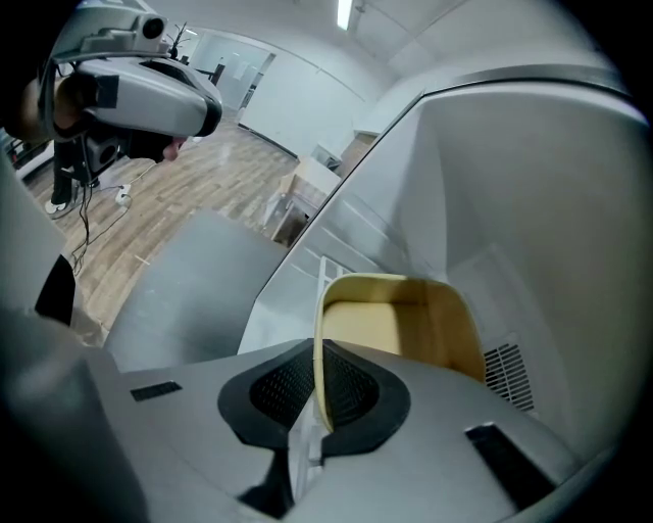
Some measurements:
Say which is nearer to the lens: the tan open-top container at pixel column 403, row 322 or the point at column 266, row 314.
The tan open-top container at pixel column 403, row 322.

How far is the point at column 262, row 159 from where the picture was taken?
235.2 centimeters.

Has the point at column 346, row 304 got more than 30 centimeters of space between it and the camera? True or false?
False.

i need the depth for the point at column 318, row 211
17.4 centimeters.

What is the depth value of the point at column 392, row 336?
14.0 centimeters.

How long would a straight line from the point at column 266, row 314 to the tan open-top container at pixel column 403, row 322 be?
27.4 centimeters.

